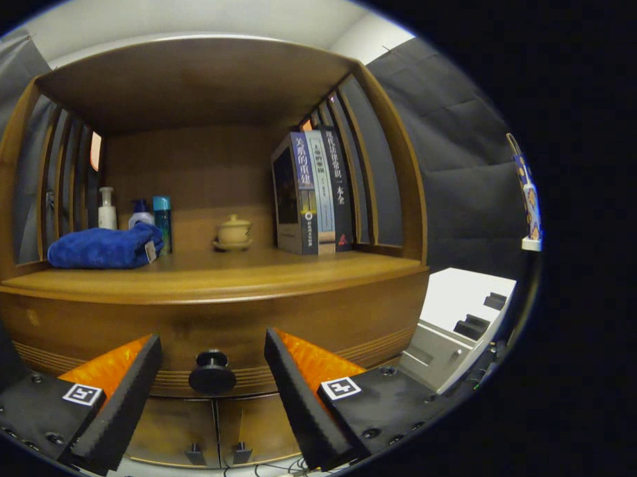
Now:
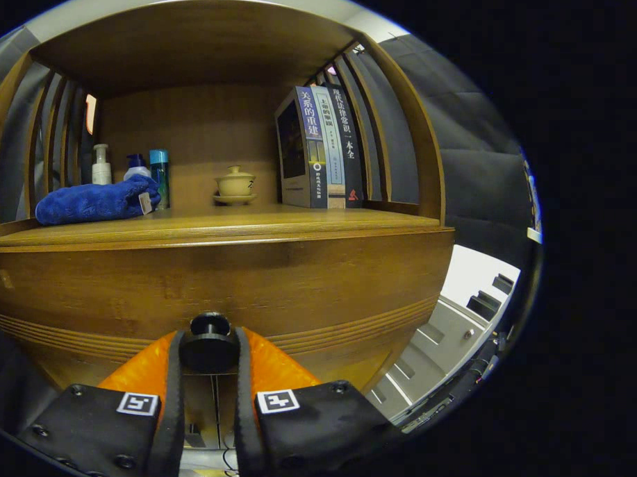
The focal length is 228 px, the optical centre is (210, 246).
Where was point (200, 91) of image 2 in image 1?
[200, 134]
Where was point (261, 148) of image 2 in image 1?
[258, 192]
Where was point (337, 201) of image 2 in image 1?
[327, 247]
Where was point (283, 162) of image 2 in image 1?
[278, 208]
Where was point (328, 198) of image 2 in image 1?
[319, 246]
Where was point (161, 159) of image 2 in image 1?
[164, 206]
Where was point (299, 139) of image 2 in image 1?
[293, 189]
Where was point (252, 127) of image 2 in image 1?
[249, 171]
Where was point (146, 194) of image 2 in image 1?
[151, 242]
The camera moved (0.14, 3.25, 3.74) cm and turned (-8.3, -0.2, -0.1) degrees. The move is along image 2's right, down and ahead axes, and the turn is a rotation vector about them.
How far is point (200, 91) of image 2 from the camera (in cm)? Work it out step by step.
In image 1: (200, 134)
Lens distortion: too large to triangulate
Depth by eye ≈ 46.2 cm
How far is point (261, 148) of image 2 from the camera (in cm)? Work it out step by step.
In image 1: (258, 192)
Lens distortion: too large to triangulate
Depth by eye ≈ 50.6 cm
